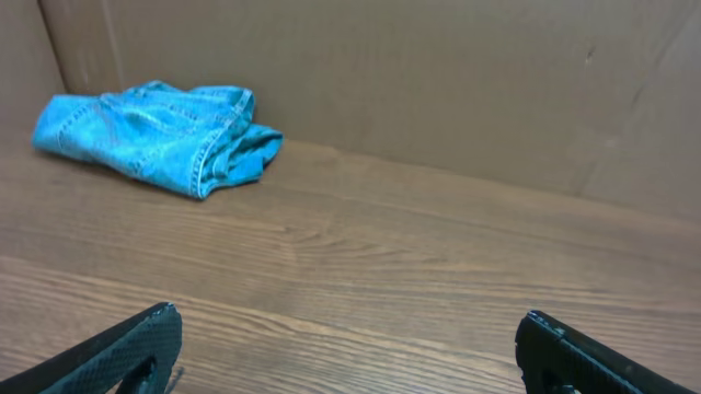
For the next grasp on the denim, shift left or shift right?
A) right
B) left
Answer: B)
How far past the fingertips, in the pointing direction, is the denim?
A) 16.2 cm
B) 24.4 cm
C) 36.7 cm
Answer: C)
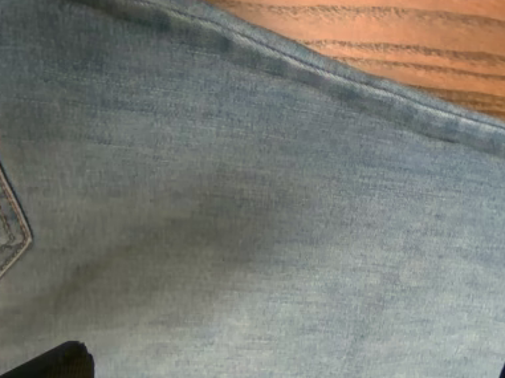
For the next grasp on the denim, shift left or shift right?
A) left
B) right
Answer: A)
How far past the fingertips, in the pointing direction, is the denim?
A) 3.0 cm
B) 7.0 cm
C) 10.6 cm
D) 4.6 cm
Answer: C)
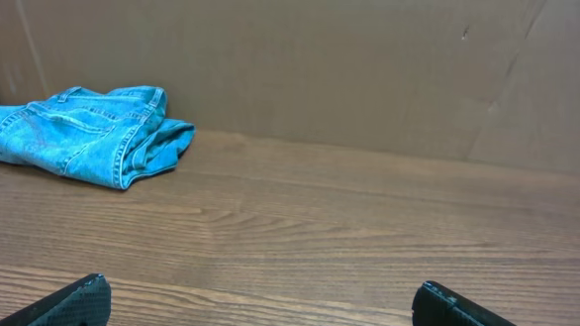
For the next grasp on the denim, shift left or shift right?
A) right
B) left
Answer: B)
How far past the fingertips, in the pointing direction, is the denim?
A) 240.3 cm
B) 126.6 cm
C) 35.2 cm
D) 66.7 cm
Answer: C)
